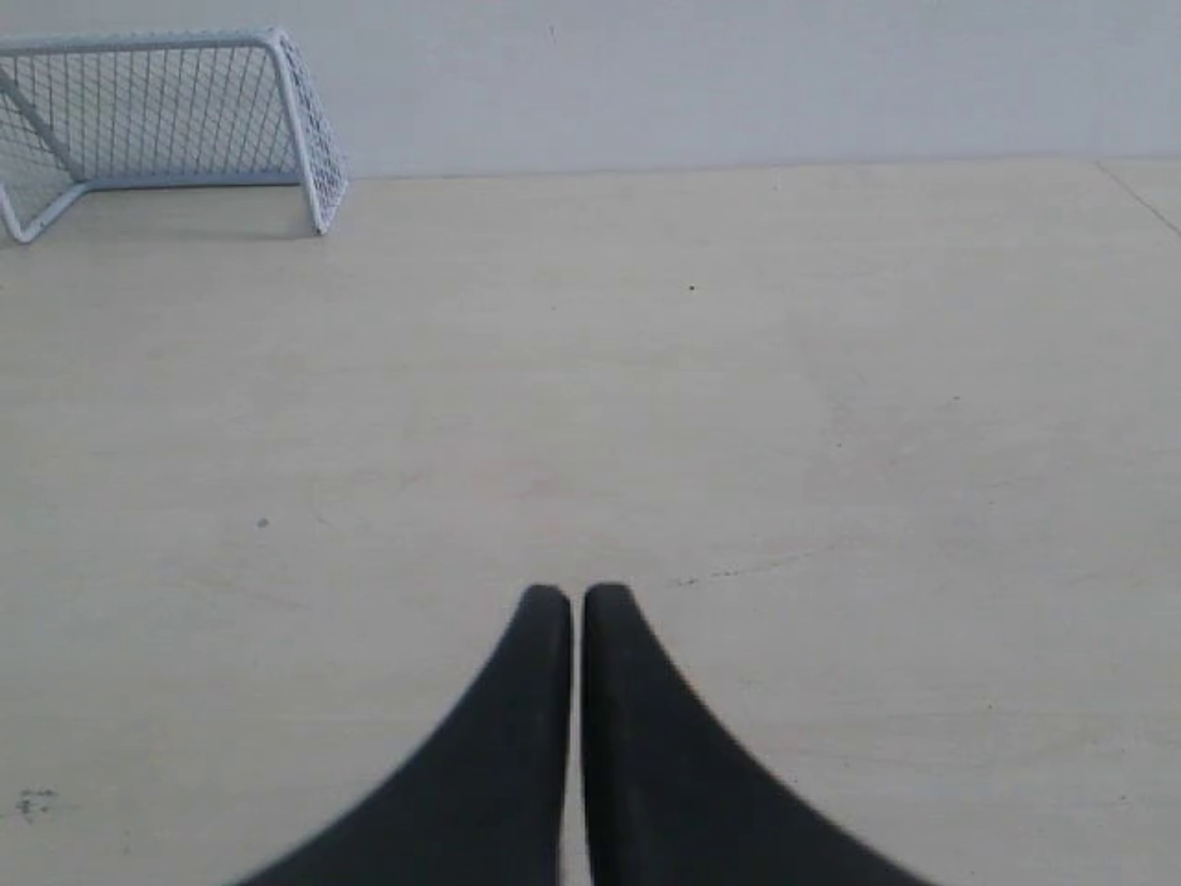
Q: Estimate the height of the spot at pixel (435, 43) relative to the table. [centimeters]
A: 9.4
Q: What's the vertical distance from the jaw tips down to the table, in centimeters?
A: 17.2
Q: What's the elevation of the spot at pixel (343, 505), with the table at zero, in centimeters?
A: 0.0
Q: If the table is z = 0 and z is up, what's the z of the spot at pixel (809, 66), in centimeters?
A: 7.2
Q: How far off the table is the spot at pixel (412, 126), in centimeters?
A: 3.8
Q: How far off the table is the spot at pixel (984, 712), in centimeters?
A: 0.0
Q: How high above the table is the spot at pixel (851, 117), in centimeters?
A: 3.6
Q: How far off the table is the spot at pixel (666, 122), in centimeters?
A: 3.6
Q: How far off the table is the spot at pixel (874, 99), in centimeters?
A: 4.8
